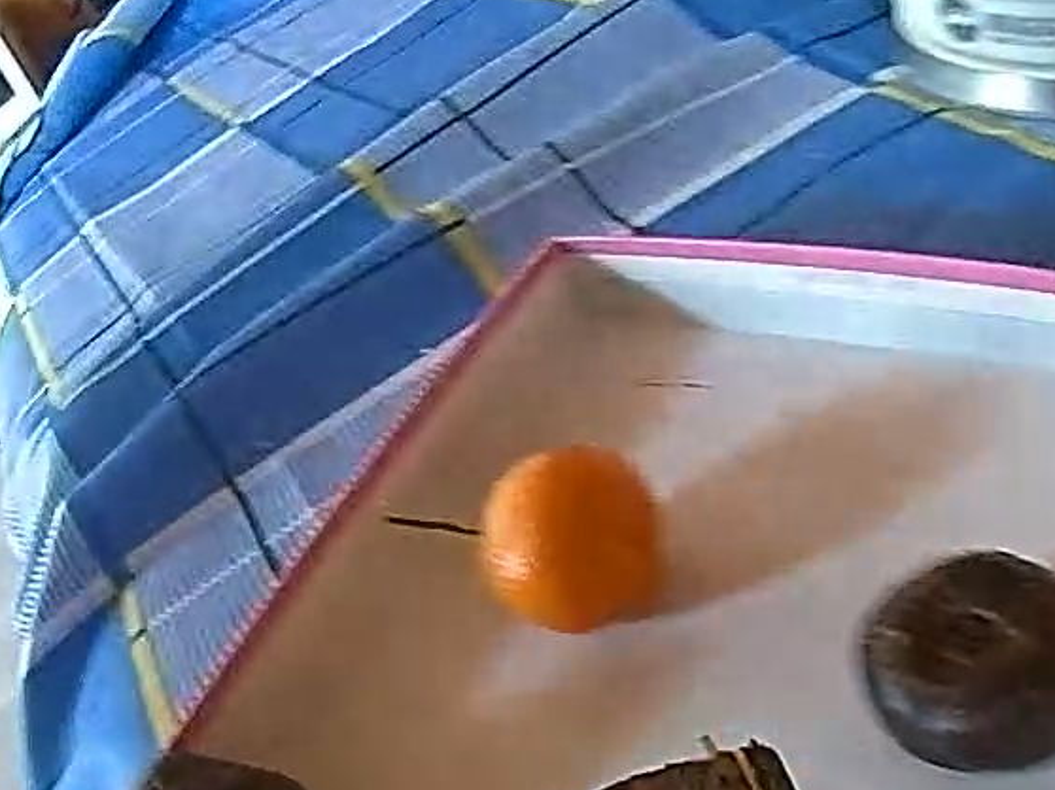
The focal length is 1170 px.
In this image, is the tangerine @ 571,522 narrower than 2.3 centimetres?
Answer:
Nope
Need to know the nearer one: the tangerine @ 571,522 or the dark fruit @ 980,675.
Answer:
The dark fruit
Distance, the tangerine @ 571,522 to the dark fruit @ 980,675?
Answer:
About 9.2 centimetres
